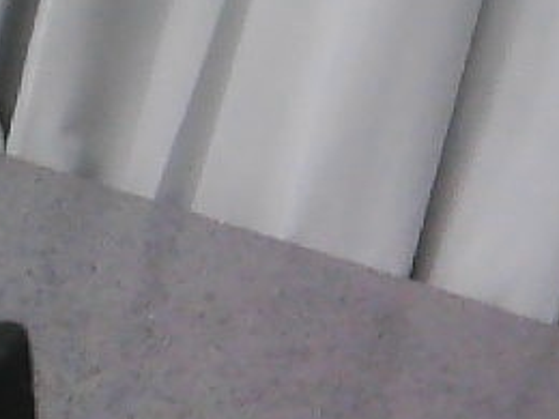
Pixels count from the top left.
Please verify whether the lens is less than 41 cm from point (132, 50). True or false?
False
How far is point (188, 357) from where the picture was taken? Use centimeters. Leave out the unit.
58.1
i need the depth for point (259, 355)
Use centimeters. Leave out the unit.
59.9
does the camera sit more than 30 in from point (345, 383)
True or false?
False
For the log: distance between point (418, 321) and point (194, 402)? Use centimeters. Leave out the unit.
19.0
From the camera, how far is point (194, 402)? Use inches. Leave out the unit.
21.5
